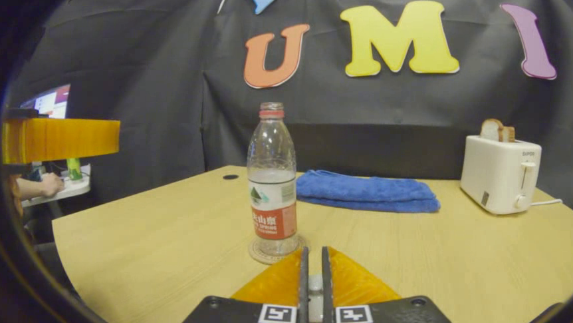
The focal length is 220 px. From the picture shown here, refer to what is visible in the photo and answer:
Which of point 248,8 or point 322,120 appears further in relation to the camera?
point 248,8

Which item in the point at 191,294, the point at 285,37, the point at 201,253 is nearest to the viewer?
the point at 191,294

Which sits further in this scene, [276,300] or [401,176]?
[401,176]

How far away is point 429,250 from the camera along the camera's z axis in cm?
23.1

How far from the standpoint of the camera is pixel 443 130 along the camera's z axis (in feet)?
1.47

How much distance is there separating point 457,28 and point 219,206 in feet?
2.76

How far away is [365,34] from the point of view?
53.2 cm

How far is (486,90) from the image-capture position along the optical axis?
1.111ft

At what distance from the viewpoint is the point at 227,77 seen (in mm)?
873

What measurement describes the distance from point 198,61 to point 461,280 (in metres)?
1.25

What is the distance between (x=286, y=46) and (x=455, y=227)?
2.723 ft

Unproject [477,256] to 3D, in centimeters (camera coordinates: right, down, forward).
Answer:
(25.2, 15.6, 17.4)

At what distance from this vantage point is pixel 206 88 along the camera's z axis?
0.94 m

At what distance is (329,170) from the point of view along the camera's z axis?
2.239ft

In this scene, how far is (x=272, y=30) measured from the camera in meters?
0.75

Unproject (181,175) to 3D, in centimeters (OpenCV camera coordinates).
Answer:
(-48.9, 7.5, 89.9)

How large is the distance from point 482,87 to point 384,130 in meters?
0.33

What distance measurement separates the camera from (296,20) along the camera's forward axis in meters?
0.68

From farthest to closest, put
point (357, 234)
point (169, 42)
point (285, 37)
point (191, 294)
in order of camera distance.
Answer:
1. point (169, 42)
2. point (285, 37)
3. point (357, 234)
4. point (191, 294)

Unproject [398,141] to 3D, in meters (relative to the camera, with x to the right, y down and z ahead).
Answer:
(0.311, -0.062, 0.534)

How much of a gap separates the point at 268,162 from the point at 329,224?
197 millimetres

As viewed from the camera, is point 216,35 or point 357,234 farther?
point 216,35

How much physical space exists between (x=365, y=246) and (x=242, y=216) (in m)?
0.24
